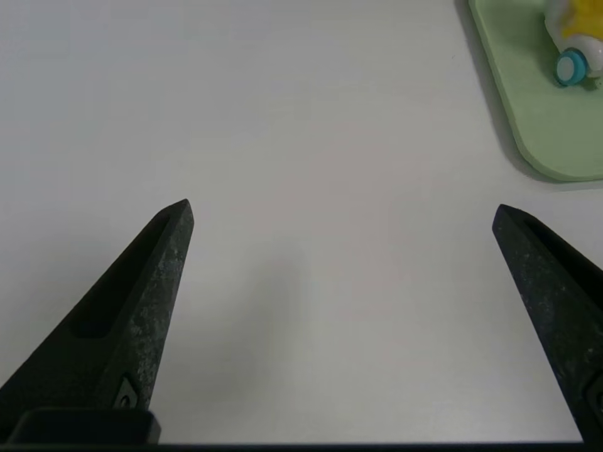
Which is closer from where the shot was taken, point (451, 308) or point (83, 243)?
point (451, 308)

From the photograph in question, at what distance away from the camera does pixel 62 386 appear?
2.55 inches

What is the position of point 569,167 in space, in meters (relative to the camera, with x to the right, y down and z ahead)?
(0.190, -0.042, 0.280)

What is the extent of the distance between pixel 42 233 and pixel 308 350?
7.59 inches

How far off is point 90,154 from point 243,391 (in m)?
0.199

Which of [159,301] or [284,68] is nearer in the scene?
[159,301]

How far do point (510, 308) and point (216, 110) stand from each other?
0.246 metres

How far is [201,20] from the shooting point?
0.344m

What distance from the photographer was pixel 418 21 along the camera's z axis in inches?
13.36

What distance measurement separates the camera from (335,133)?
298mm

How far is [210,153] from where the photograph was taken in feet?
0.963

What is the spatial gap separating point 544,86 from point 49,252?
377 mm

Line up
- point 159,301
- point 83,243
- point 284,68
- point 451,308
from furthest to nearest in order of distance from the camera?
1. point 284,68
2. point 83,243
3. point 451,308
4. point 159,301

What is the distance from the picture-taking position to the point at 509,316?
244 mm

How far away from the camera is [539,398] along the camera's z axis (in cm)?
22.7

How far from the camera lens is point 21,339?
24.6 cm

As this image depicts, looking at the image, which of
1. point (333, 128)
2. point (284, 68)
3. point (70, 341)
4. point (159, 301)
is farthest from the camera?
point (284, 68)

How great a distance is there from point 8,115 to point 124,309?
31.4 centimetres

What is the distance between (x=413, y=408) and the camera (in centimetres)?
22.7

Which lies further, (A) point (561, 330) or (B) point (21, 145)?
(B) point (21, 145)

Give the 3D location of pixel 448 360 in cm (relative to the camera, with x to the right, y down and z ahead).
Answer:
(8.7, 7.9, 23.6)

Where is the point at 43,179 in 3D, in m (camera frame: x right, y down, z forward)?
(-0.182, -0.033, 0.289)

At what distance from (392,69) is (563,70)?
12.8cm
